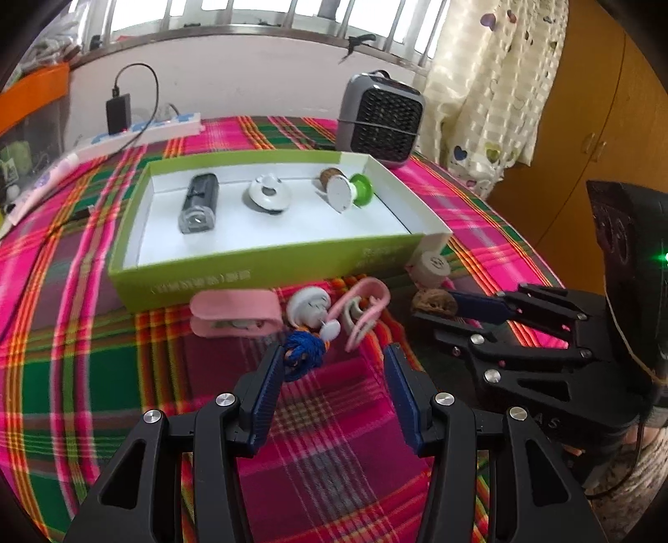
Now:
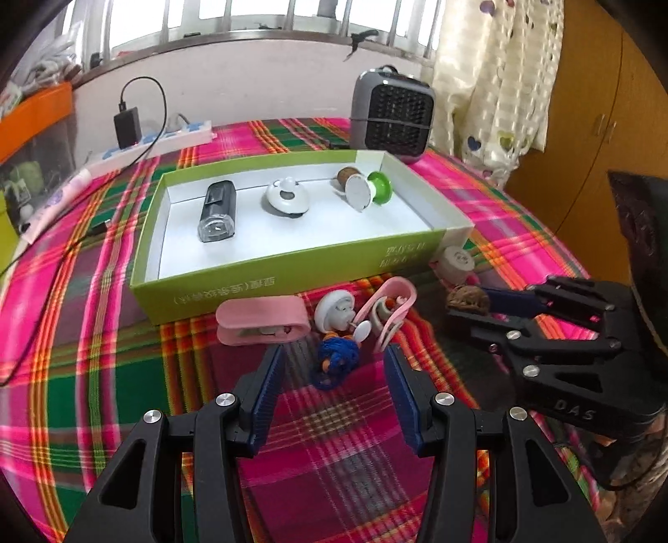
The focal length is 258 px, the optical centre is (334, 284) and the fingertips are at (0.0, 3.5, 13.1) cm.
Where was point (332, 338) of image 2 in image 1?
[298, 333]
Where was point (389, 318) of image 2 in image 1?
[361, 317]
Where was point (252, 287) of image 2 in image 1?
[228, 280]
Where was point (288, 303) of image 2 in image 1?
[263, 298]
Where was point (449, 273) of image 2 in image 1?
[425, 277]
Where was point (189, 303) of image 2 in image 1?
[165, 293]
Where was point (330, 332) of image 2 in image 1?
[300, 328]
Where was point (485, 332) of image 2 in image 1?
[448, 336]
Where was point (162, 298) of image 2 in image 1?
[139, 286]
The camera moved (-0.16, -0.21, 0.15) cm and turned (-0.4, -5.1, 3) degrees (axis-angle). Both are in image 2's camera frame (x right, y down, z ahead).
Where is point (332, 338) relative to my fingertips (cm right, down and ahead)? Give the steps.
Same point in image 1: (298, 333)
Lens distortion: small
With the camera's turn undone = (298, 333) rotated by (0.4, 5.1, -3) degrees = (324, 332)
Shift in x = 324 - 332 = -8 px, too small to triangulate
Depth: about 12.1 cm
Right of the camera = (x - centre x) * depth / focal length = (332 - 334) * 12.1 / 258 = -0.1 cm
Down from the camera = (y - centre y) * depth / focal length = (338 - 284) * 12.1 / 258 = 2.5 cm
From the fingertips = (right, down, depth) - fingertips = (-0.1, 2.5, 12.1) - (0.0, 3.5, 13.1) = (-0.1, -1.0, -1.0) cm
Between the fingers? maybe
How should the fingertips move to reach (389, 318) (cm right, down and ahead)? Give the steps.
Same point in image 1: (361, 317)
Lens distortion: small
With the camera's turn undone = (361, 317) rotated by (0.4, 5.1, -3) degrees = (386, 314)
Shift in y = 314 - 318 = -4 px, too small to triangulate
Depth: about 13.9 cm
Right of the camera = (x - centre x) * depth / focal length = (389 - 334) * 13.9 / 258 = 3.0 cm
Down from the camera = (y - centre y) * depth / focal length = (318 - 284) * 13.9 / 258 = 1.8 cm
From the fingertips = (right, down, depth) - fingertips = (3.0, 1.8, 13.9) - (0.0, 3.5, 13.1) = (3.0, -1.7, 0.8) cm
Between the fingers? maybe
